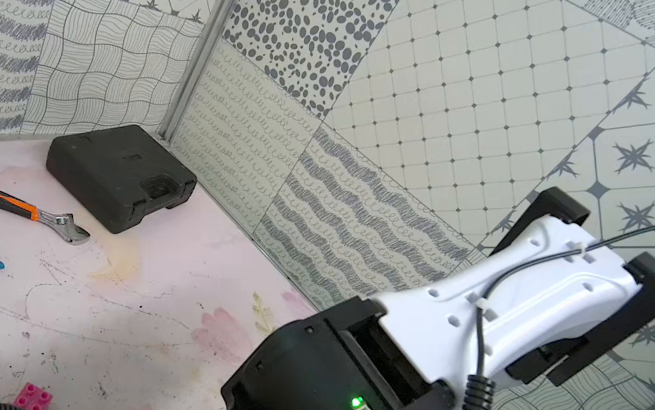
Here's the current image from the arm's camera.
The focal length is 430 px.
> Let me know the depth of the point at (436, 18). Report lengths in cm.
Close to 80 centimeters.
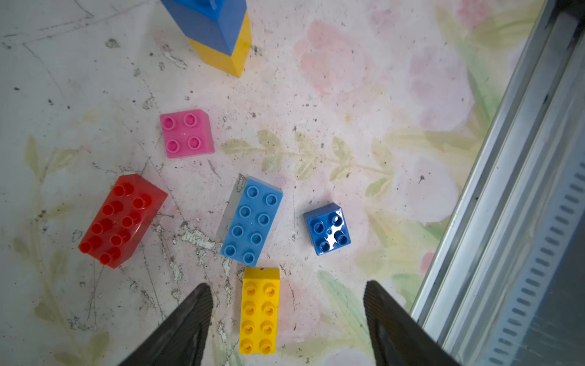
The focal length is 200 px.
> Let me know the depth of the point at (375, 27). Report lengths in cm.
Close to 18 centimeters.
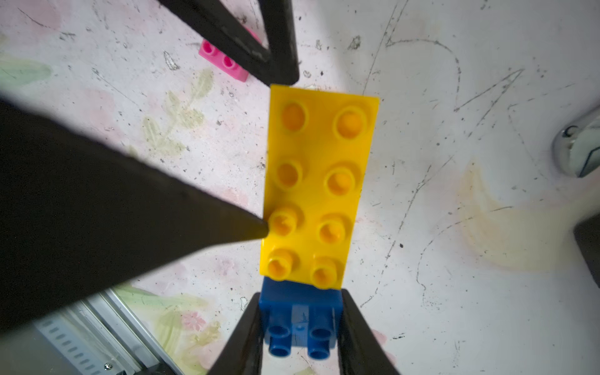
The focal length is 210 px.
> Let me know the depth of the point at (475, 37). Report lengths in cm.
Close to 15 centimeters.
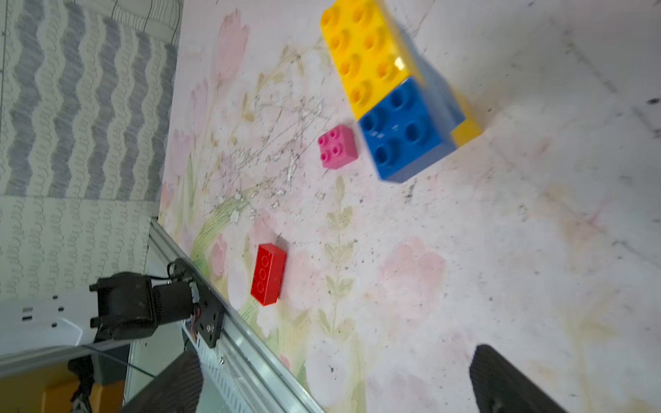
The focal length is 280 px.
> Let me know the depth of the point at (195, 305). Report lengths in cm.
Close to 49 centimeters.
